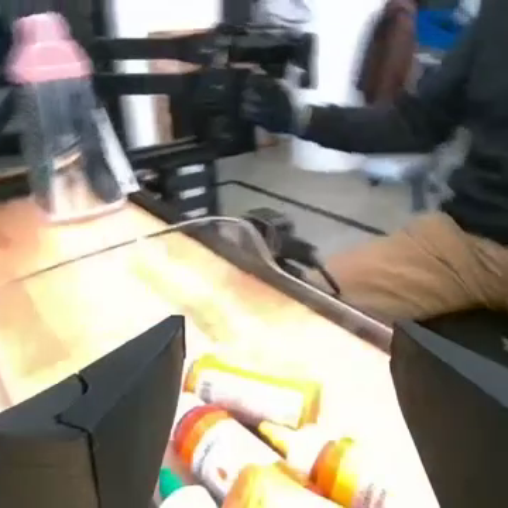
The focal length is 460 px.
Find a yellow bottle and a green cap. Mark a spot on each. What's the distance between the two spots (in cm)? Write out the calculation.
Yellow bottle: pixel (325, 457), depth ~ 23.8 cm
Green cap: pixel (171, 481), depth ~ 25.0 cm
Gap across the image ~ 8.4 cm
Depth gap = 25.0 - 23.8 = 1.2 cm
Distance = sqrt(gap across the image**2 + depth gap**2) = sqrt(8.4**2 + 1.2**2) = 8.5 cm
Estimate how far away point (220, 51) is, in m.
0.831
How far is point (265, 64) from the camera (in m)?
0.854
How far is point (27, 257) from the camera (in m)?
0.528
